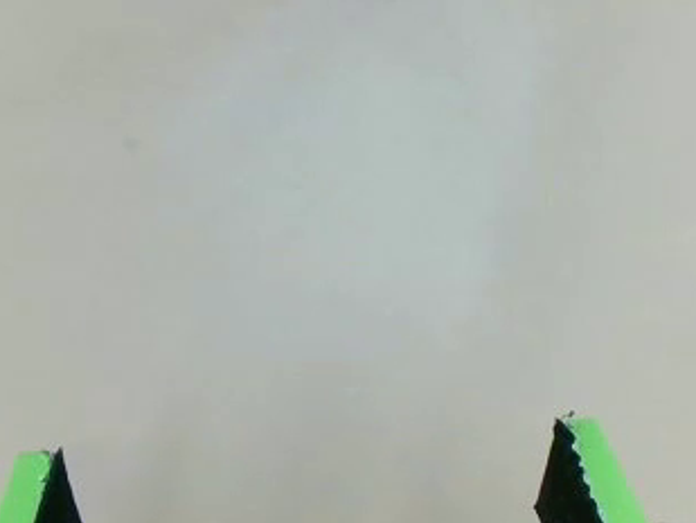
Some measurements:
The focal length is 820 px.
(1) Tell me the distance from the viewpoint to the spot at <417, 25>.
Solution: The spot at <417, 25> sits about 12.0 inches away.
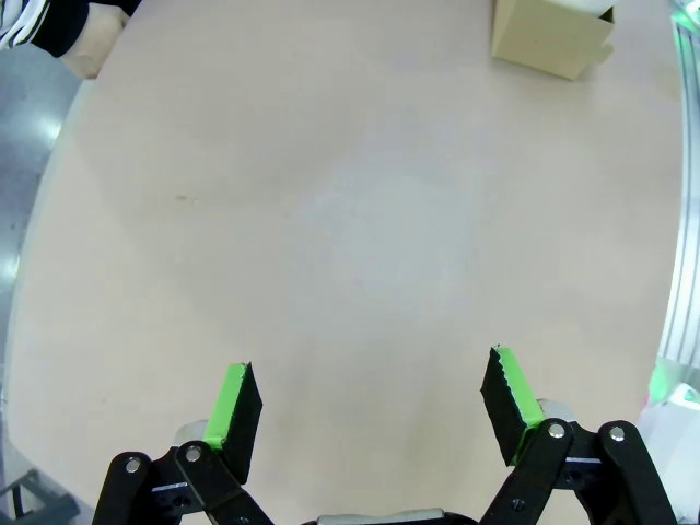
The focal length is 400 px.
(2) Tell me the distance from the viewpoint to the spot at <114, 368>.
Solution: The spot at <114, 368> sits about 12.1 inches away.
